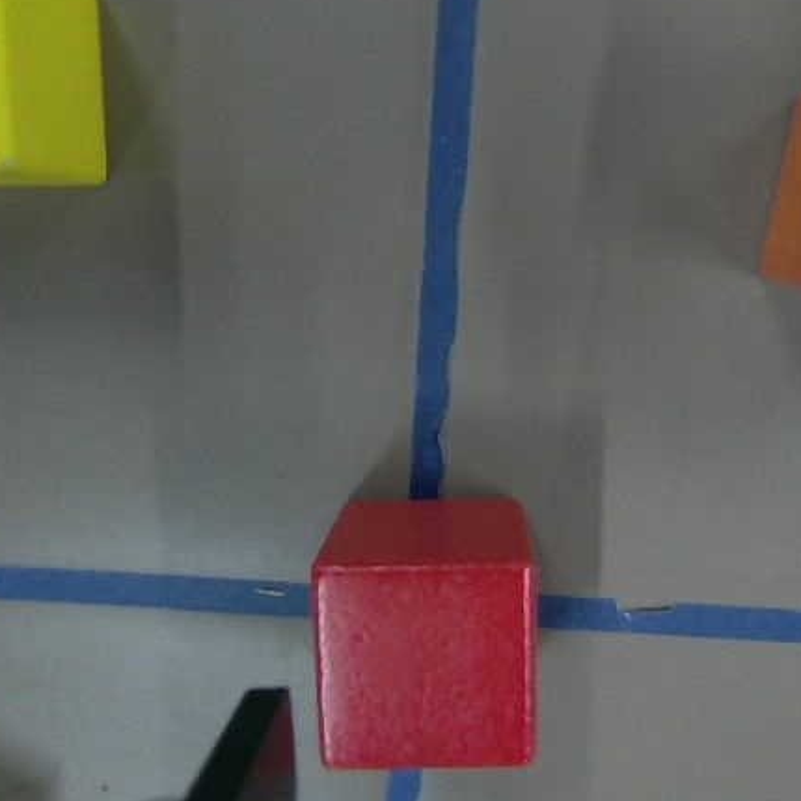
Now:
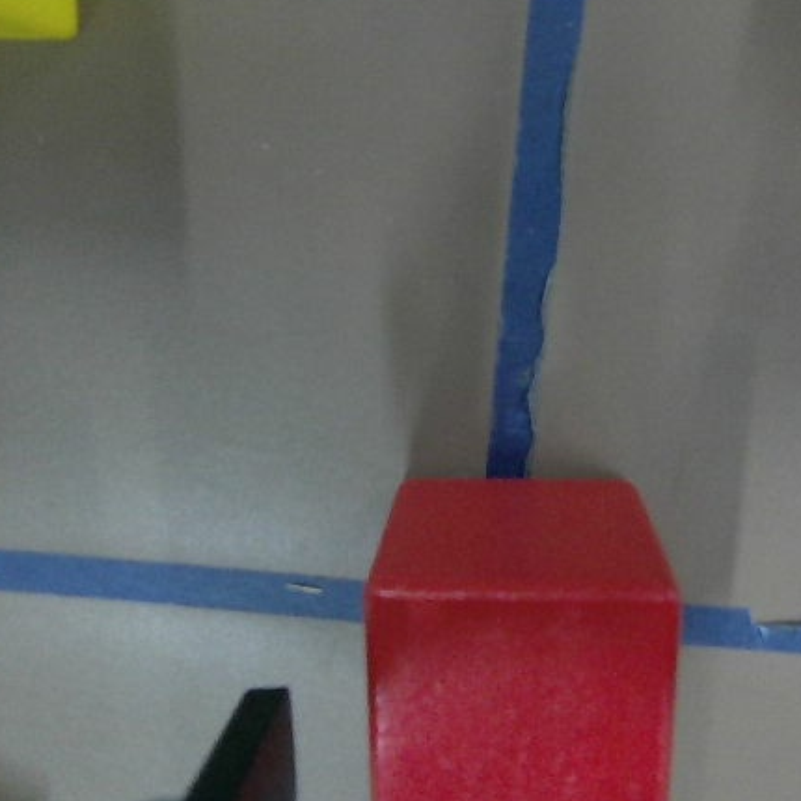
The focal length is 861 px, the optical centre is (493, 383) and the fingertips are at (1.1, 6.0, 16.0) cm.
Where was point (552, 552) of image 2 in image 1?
[450, 541]
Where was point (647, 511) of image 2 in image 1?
[529, 520]
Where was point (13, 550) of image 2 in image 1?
[42, 567]
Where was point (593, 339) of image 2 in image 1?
[486, 394]
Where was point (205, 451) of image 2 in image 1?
[194, 485]
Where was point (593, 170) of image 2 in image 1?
[479, 272]
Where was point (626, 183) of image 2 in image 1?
[504, 280]
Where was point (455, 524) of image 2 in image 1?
[380, 526]
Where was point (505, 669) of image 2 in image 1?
[413, 622]
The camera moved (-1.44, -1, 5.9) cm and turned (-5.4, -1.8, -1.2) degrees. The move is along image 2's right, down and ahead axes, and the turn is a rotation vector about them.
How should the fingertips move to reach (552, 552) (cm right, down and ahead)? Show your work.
Same point in image 1: (450, 541)
Lens distortion: small
Corrected for the turn = (450, 541) rotated by (5.4, 1.8, 1.2) degrees = (475, 458)
Shift in y = 458 − 552 = -94 px
Pixels from centre = 458 − 383 = 75 px
Depth = (focal length × move down − pixels from centre × move ahead) / shift = (861 × (-1) − 75 × 5.9) / (-94) = (-861 − 442.5) / (-94) = -1303.5 / (-94) = 13.9 cm
Right of the camera = (x − centre x) × depth / focal length = (552 − 493) × 13.9 / 861 = 1.0 cm
Down from the camera = (y − centre y) × depth / focal length = (552 − 383) × 13.9 / 861 = 2.7 cm
From the fingertips = (right, down, depth) − fingertips = (1.0, 2.7, 13.9) − (1.1, 6.0, 16.0) = (-0.1, -3.3, -2.1) cm
Would closing now pinch that exact spot? no
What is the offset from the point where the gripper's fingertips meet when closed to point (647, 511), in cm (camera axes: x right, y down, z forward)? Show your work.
Same point in image 1: (529, 520)
Lens distortion: small
Corrected for the turn = (529, 520) rotated by (5.4, 1.8, 1.2) degrees = (554, 439)
Shift in x = 554 − 647 = -93 px
Pixels from centre = 554 − 493 = 61 px
Depth = (focal length × move right − pixels from centre × move ahead) / shift = (861 × (-1.44) − 61 × 5.9) / (-93) = (-1239.84 − 359.9) / (-93) = -1599.74 / (-93) = 17.2 cm
Right of the camera = (x − centre x) × depth / focal length = (647 − 493) × 17.2 / 861 = 3.1 cm
Down from the camera = (y − centre y) × depth / focal length = (511 − 383) × 17.2 / 861 = 2.6 cm
From the fingertips = (right, down, depth) − fingertips = (3.1, 2.6, 17.2) − (1.1, 6.0, 16.0) = (2.0, -3.4, 1.2) cm
Would closing now pinch that exact spot? no
